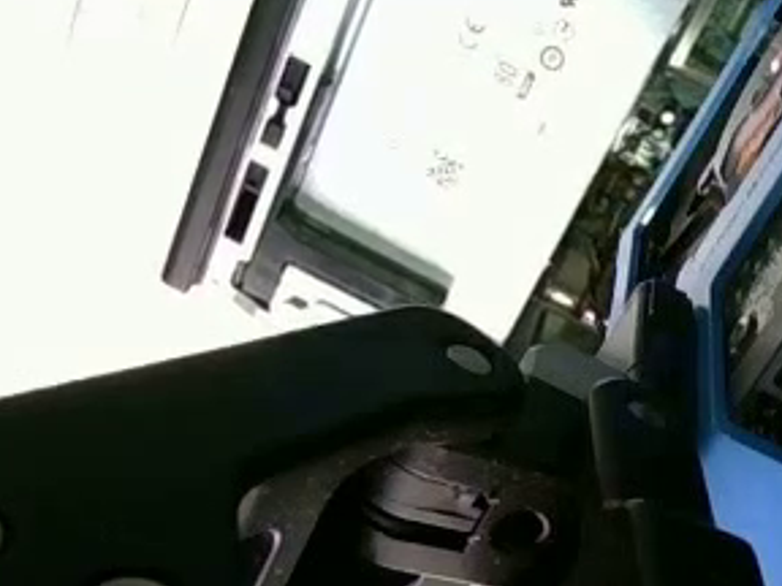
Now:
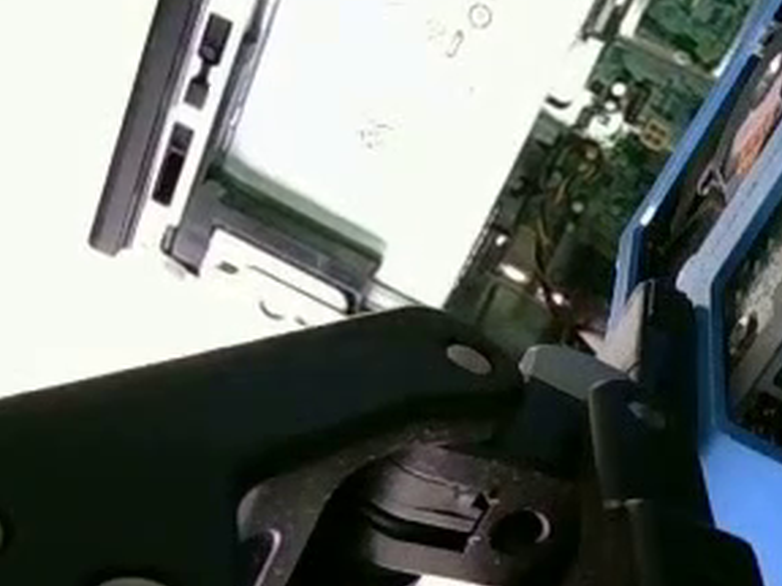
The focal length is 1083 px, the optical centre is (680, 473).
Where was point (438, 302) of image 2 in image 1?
[498, 330]
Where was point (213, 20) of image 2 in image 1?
[291, 63]
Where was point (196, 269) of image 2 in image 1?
[267, 304]
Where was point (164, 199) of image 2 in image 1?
[236, 235]
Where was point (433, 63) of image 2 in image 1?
[504, 104]
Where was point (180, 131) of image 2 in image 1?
[255, 170]
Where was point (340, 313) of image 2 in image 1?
hidden
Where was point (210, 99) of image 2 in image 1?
[286, 138]
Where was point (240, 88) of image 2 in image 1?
[314, 127]
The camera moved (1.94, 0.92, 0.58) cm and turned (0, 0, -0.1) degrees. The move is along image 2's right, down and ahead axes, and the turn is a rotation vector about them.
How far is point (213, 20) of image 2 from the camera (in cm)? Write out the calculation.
Same point in image 1: (291, 63)
Lens distortion: small
Without the rotation = (291, 63) rotated by (0, 0, 0.1) degrees = (292, 62)
Disparity in x = 292 - 213 = 79 px
Pixels from centre = 292 - 680 = -388 px
Depth = (focal length * move right - pixels from centre * move ahead) / disparity = (1083 * 1.94 - (-388) * 0.58) / 79 = (2101.02 - (-225.04)) / 79 = 2326.06 / 79 = 29.4 cm
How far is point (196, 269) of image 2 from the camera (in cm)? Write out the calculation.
Same point in image 1: (267, 304)
Lens distortion: small
Without the rotation = (267, 304) rotated by (0, 0, 0.1) degrees = (267, 303)
Disparity in x = 267 - 196 = 71 px
Pixels from centre = 267 - 680 = -413 px
Depth = (focal length * move right - pixels from centre * move ahead) / disparity = (1083 * 1.94 - (-413) * 0.58) / 71 = (2101.02 - (-239.54)) / 71 = 2340.56 / 71 = 33.0 cm
